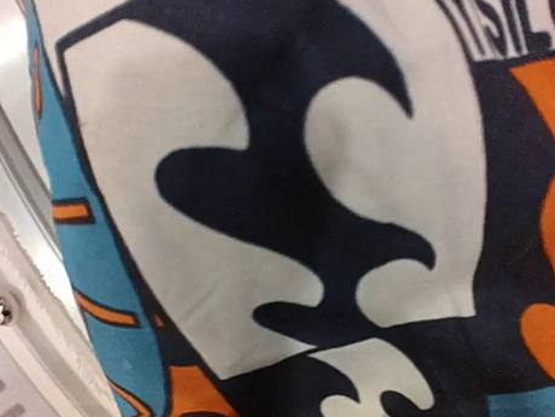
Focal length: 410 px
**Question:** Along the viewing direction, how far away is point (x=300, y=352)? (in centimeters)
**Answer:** 7.9 cm

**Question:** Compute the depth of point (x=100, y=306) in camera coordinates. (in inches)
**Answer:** 2.9 in

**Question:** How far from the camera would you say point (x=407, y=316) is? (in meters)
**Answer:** 0.075 m

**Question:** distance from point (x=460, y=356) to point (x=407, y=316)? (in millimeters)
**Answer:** 16 mm

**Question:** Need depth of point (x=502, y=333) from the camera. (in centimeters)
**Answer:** 7.3 cm

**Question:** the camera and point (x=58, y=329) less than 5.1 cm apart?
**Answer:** No

